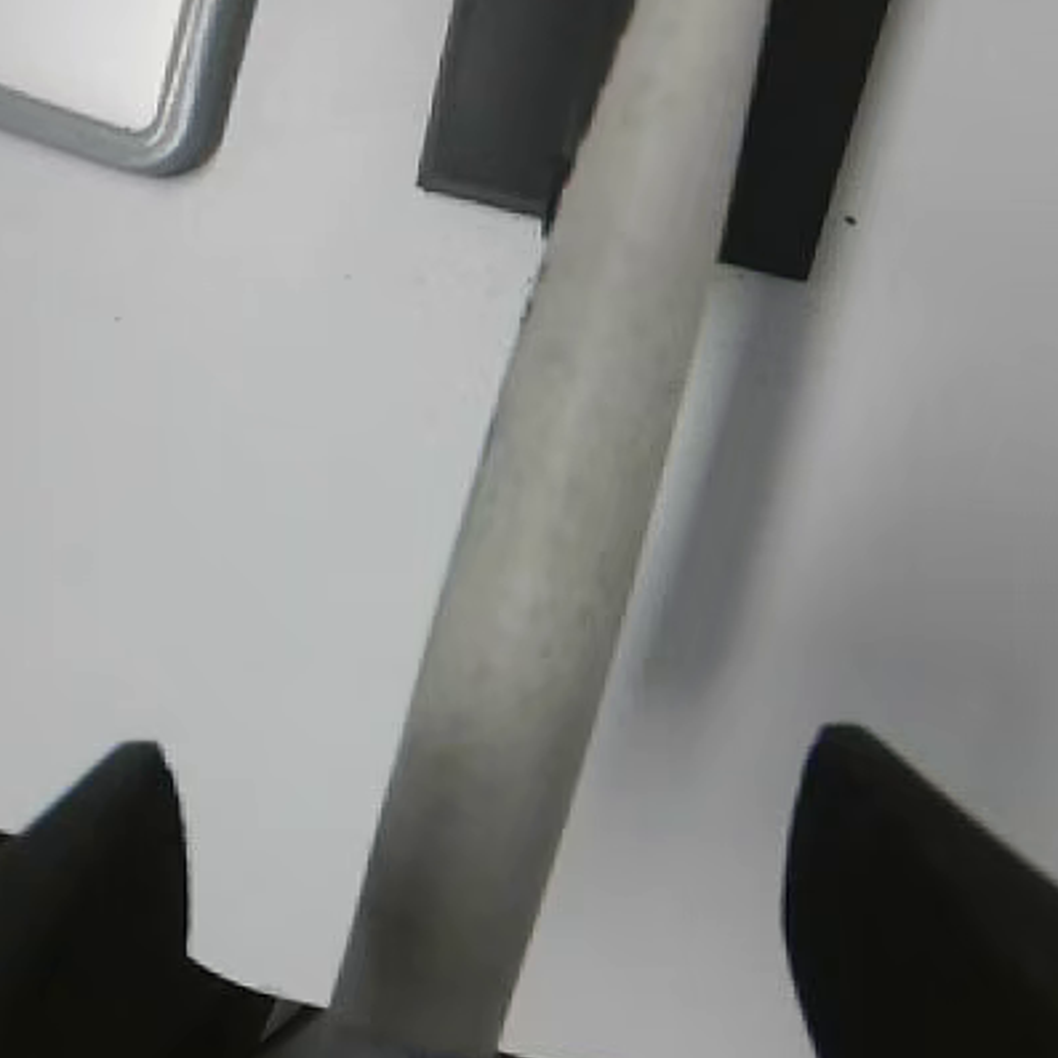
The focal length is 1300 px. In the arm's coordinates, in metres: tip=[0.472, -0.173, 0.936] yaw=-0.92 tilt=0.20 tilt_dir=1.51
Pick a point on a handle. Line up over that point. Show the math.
Handle: at (542, 547)
Going straight down, the gripper lands at: (495, 821)
Error right in the image ≈ 0.004 m
Error up in the image ≈ 0.027 m
Image right, in the arm's axes = (cos(yaw), sin(yaw)) = (cos(-0.92), sin(-0.92)) = (0.606, -0.796)
Image up, in the arm's axes = (-sin(yaw), cos(yaw)) = (0.796, 0.606)
Move = error right · image right + error up · image up = 0.004 · (0.606, -0.796) + 0.027 · (0.796, 0.606) = (0.024, 0.013) m
Goal = tip + move = (0.472, -0.173) + (0.024, 0.013) = (0.496, -0.160) m
Distance to move = √(0.024² + 0.013²) = 0.027 m
Lined up already (within 0.02 m)? 0.027 ≥ 0.02, so no
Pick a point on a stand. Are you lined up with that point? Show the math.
Stand: at (526, 81)
Going straight down, the gripper lands at: (495, 821)
Error right in the image ≈ -0.014 m, after correcting for the viewing angle (in raw pixels, the point is right of the landing spot)
Error up in the image ≈ 0.075 m
Image right, in the arm's axes = (cos(yaw), sin(yaw)) = (cos(-0.92), sin(-0.92)) = (0.606, -0.796)
Image up, in the arm's axes = (-sin(yaw), cos(yaw)) = (0.796, 0.606)
Move = error right · image right + error up · image up = -0.014 · (0.606, -0.796) + 0.075 · (0.796, 0.606) = (0.051, 0.057) m
Goal = tip + move = (0.472, -0.173) + (0.051, 0.057) = (0.523, -0.116) m
Distance to move = √(0.051² + 0.057²) = 0.076 m
Lined up (within 0.02 m)? 0.076 ≥ 0.02, so no
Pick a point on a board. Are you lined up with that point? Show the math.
Board: at (150, 123)
Going straight down, the gripper lands at: (495, 821)
Error right in the image ≈ -0.085 m
Error up in the image ≈ 0.067 m
Image right, in the arm's axes = (cos(yaw), sin(yaw)) = (cos(-0.92), sin(-0.92)) = (0.606, -0.796)
Image up, in the arm's axes = (-sin(yaw), cos(yaw)) = (0.796, 0.606)
Move = error right · image right + error up · image up = -0.085 · (0.606, -0.796) + 0.067 · (0.796, 0.606) = (0.002, 0.108) m
Goal = tip + move = (0.472, -0.173) + (0.002, 0.108) = (0.474, -0.065) m
Distance to move = √(0.002² + 0.108²) = 0.108 m
Lined up (within 0.02 m)? 0.108 ≥ 0.02, so no
